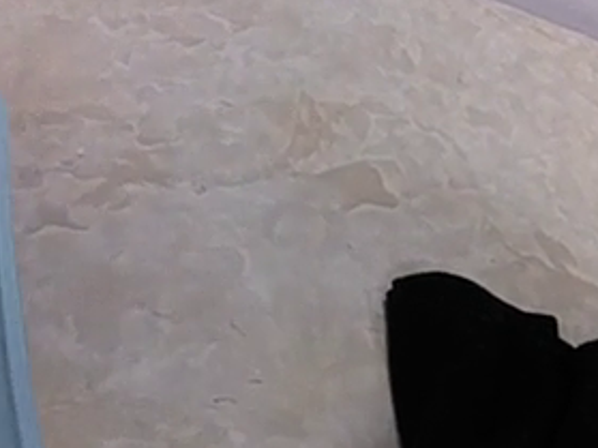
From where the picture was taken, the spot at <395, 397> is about 31.3cm away.
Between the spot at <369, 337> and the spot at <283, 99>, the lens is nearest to the spot at <369, 337>.
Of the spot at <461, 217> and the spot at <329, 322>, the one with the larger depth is the spot at <461, 217>.
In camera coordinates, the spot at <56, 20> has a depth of 37.8cm.
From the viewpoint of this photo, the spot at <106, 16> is 38.9cm away.
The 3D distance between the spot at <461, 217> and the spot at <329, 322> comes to 9.9cm.
